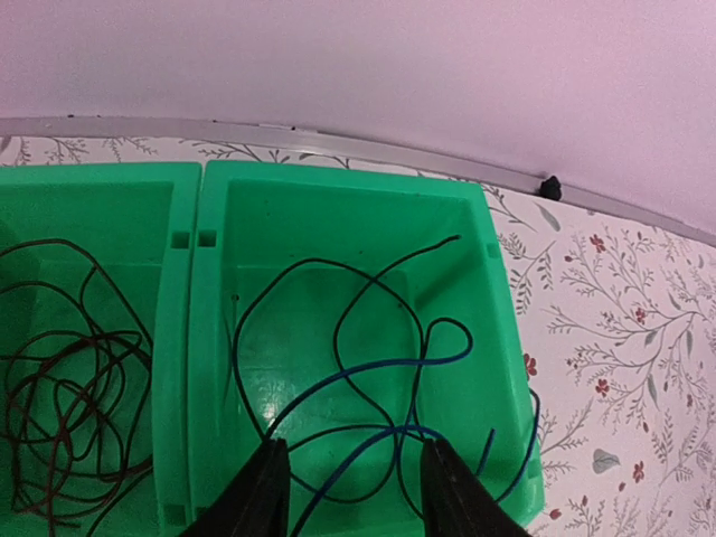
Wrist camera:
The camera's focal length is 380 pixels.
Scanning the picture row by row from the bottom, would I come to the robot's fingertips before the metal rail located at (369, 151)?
yes

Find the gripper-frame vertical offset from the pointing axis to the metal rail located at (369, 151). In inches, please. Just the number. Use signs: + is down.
-1.7

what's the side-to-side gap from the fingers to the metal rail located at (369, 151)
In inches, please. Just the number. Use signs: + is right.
0.4

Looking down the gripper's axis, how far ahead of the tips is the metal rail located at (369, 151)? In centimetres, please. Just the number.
22.6

